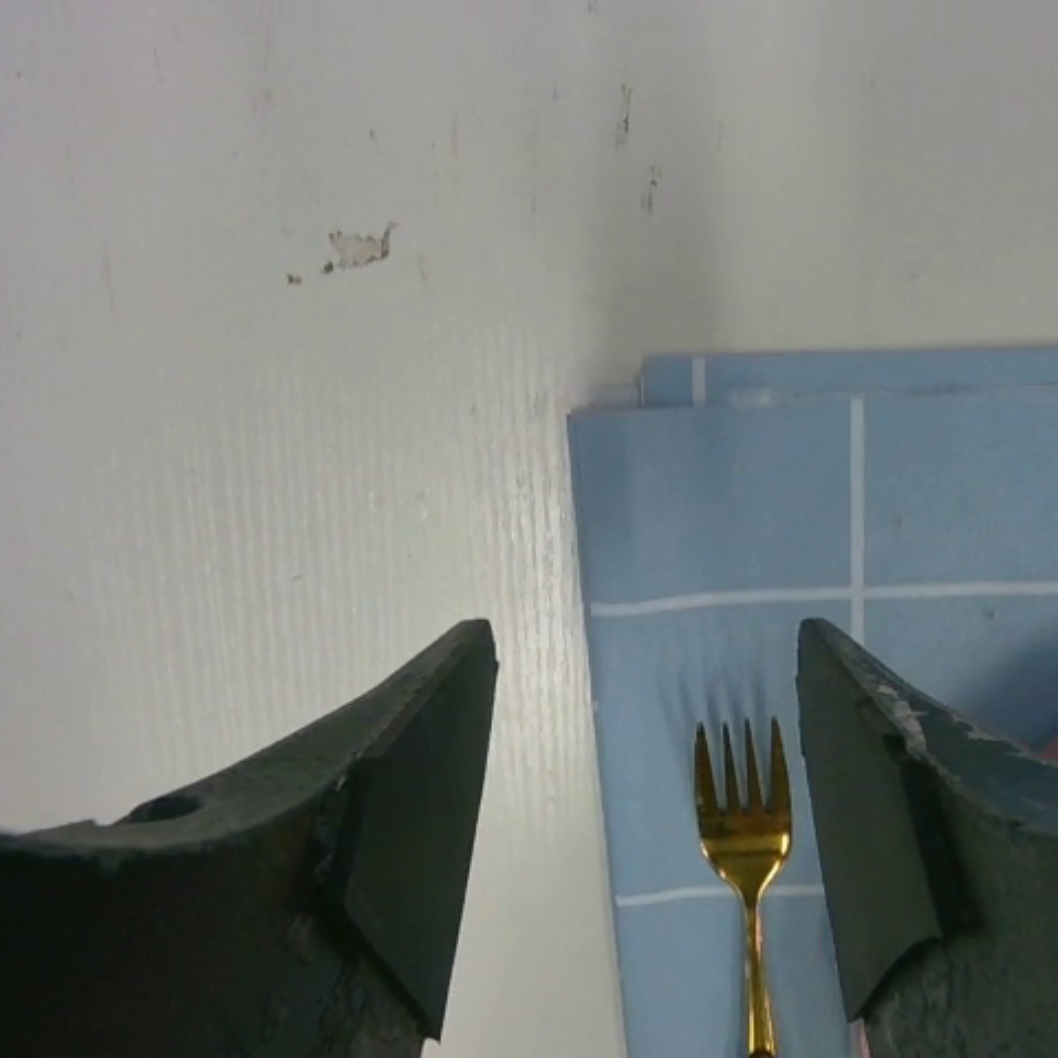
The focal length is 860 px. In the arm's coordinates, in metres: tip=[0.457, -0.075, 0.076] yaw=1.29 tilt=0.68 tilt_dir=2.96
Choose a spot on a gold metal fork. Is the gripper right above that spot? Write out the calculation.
Gold metal fork: at (746, 836)
Going straight down, the gripper lands at: (662, 560)
Error right in the image ≈ 0.020 m
Error up in the image ≈ -0.073 m
Image right, in the arm's axes = (cos(yaw), sin(yaw)) = (cos(1.29), sin(1.29)) = (0.277, 0.961)
Image up, in the arm's axes = (-sin(yaw), cos(yaw)) = (-0.961, 0.277)
Move = error right × image right + error up × image up = 0.020 × (0.277, 0.961) + (-0.073) × (-0.961, 0.277) = (0.076, -0.001) m
New position = tip + move = (0.457, -0.075) + (0.076, -0.001) = (0.533, -0.076) m
Length of the move = √(0.076² + (-0.001)²) = 0.076 m
Lined up (within 0.02 m)? 0.076 ≥ 0.02, so no
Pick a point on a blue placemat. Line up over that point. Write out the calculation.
Blue placemat: at (1054, 552)
Going straight down, the gripper lands at: (662, 560)
Error right in the image ≈ 0.090 m
Error up in the image ≈ 0.002 m
Image right, in the arm's axes = (cos(yaw), sin(yaw)) = (cos(1.29), sin(1.29)) = (0.277, 0.961)
Image up, in the arm's axes = (-sin(yaw), cos(yaw)) = (-0.961, 0.277)
Move = error right × image right + error up × image up = 0.090 × (0.277, 0.961) + 0.002 × (-0.961, 0.277) = (0.023, 0.087) m
New position = tip + move = (0.457, -0.075) + (0.023, 0.087) = (0.480, 0.012) m
Length of the move = √(0.023² + 0.087²) = 0.090 m
Lined up to begin with (within 0.02 m)? 0.090 ≥ 0.02, so no
